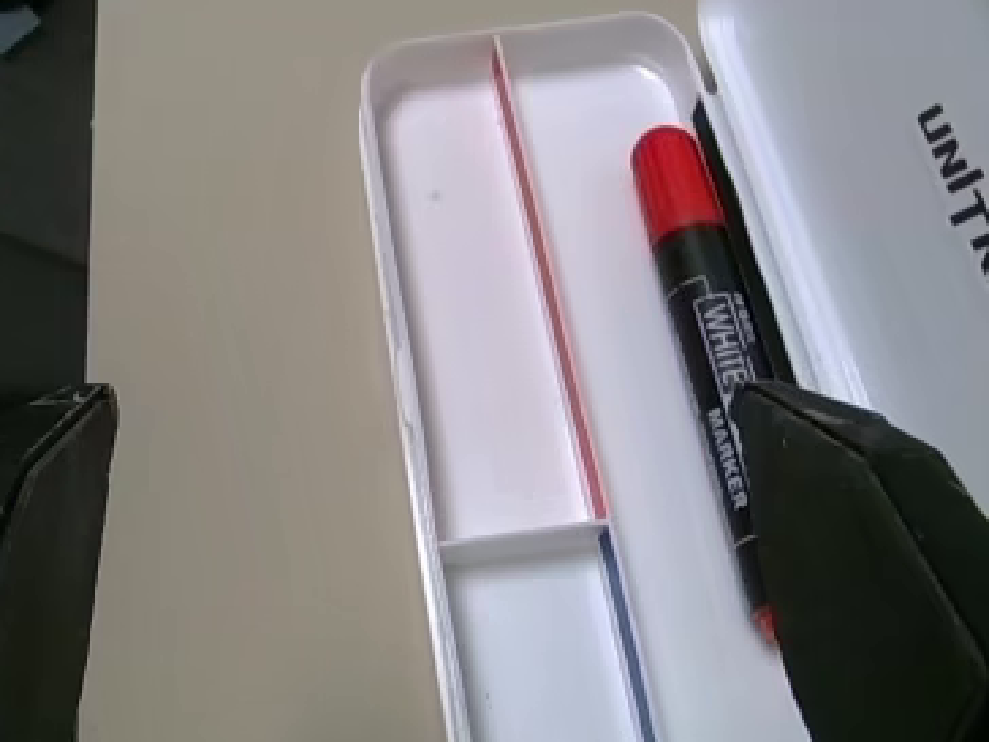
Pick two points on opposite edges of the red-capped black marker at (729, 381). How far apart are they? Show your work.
Real size ≈ 1.6 cm
Opposite edges: (693, 391), (769, 371)
Size in the image = √((769 − 693)² + (391 − 371)²) = 79 px
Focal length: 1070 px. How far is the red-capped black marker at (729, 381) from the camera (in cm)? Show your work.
Depth = focal length × real size ÷ size in the image = 1070 × 1.6 ÷ 79 = 21.7 cm
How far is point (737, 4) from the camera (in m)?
0.264
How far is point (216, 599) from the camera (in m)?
0.229
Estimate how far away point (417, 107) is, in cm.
28.1
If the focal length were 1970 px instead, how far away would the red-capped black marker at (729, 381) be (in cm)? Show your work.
Depth = focal length × real size ÷ size in the image = 1970 × 1.6 ÷ 79 = 39.9 cm
